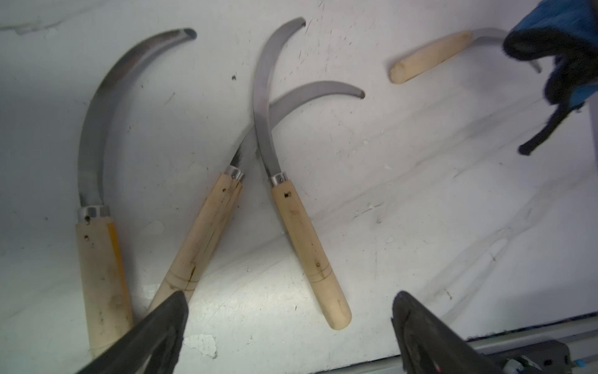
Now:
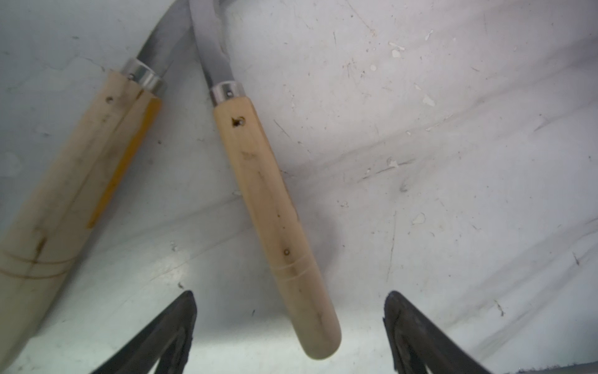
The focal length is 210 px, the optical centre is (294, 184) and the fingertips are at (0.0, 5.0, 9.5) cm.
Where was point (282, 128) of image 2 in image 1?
[306, 192]
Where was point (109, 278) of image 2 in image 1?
[211, 291]
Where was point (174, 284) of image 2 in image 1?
[248, 293]
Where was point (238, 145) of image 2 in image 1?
[288, 207]
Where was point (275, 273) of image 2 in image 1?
[310, 279]
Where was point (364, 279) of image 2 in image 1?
[361, 280]
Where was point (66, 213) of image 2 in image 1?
[203, 253]
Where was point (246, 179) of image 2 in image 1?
[293, 225]
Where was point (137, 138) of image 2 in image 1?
[233, 207]
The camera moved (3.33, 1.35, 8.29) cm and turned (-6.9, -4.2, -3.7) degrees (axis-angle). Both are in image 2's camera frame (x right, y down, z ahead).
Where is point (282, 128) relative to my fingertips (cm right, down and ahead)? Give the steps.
Same point in image 1: (306, 192)
Lens distortion: small
Without the rotation = (306, 192) rotated by (6.9, 4.2, 3.7) degrees = (322, 168)
Parallax in x = 322 - 282 = 40 px
Pixels from centre = 322 - 294 = 28 px
Depth = (focal length · move right - pixels from centre · move ahead) / parallax = (210 · 3.33 - 28 · 8.29) / 40 = (699.3 - 232.12) / 40 = 467.18 / 40 = 11.7 cm
Right of the camera ≈ -0.6 cm
Down from the camera ≈ -2.9 cm
From the fingertips = (right, down, depth) - fingertips = (-0.6, -2.9, 11.7) - (0.0, 5.0, 9.5) = (-0.6, -7.9, 2.2) cm
Between the fingers? no
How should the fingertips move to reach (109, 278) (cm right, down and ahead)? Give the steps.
Same point in image 1: (211, 291)
Lens distortion: small
Without the rotation = (211, 291) rotated by (6.9, 4.2, 3.7) degrees = (227, 254)
Parallax in x = 227 - 109 = 118 px
Pixels from centre = 227 - 294 = -67 px
Depth = (focal length · move right - pixels from centre · move ahead) / parallax = (210 · 3.33 - (-67) · 8.29) / 118 = (699.3 - (-555.43)) / 118 = 1254.73 / 118 = 10.6 cm
Right of the camera ≈ -9.4 cm
Down from the camera ≈ 4.5 cm
From the fingertips = (right, down, depth) - fingertips = (-9.4, 4.5, 10.6) - (0.0, 5.0, 9.5) = (-9.4, -0.5, 1.1) cm
Between the fingers? no
